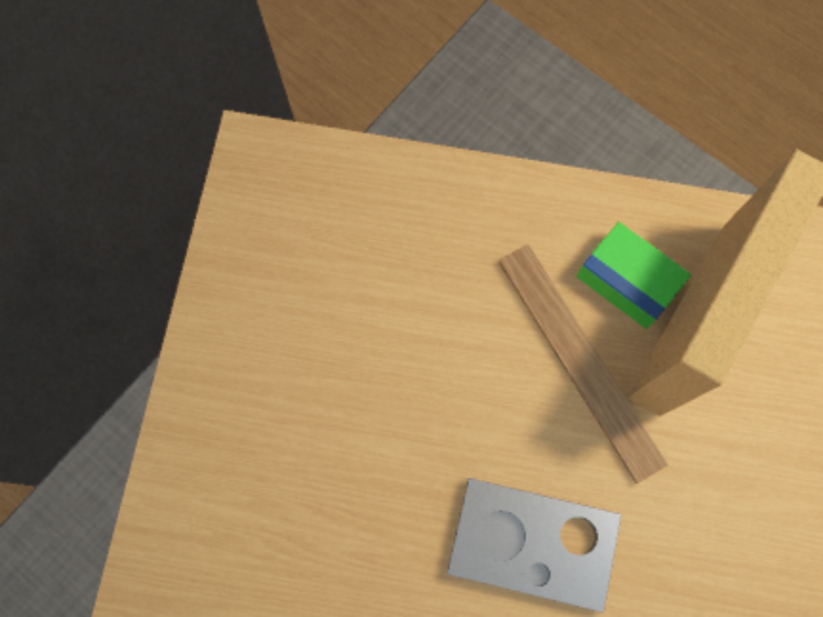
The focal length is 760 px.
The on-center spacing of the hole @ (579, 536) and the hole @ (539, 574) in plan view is 3 cm.
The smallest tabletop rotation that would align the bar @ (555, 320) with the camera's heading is 26 deg.
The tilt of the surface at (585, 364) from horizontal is 0 deg.
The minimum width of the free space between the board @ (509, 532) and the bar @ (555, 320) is 2 cm.
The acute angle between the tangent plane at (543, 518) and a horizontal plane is 0 deg.
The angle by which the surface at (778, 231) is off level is 0 deg.
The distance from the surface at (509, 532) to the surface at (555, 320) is 12 cm.
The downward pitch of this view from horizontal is 73 deg.
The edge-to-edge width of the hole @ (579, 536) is 2 cm.
